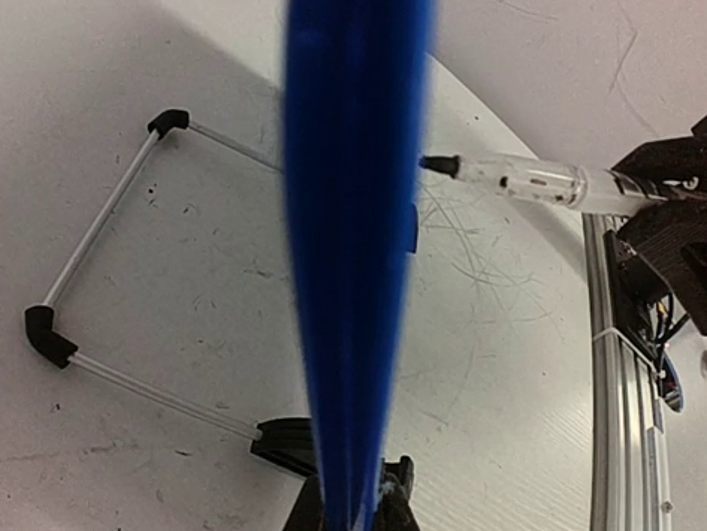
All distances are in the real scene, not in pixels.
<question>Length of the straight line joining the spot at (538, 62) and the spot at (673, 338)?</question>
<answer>roughly 41.4 centimeters</answer>
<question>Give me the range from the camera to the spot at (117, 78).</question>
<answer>Roughly 26.3 centimeters from the viewpoint.</answer>
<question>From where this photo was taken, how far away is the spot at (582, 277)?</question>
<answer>It's roughly 51.3 centimeters from the lens.</answer>
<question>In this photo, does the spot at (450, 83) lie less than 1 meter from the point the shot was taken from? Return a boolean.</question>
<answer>true</answer>
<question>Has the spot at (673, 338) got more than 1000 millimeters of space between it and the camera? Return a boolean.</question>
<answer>false</answer>
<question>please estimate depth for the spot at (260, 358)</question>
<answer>Roughly 22.9 centimeters from the viewpoint.</answer>
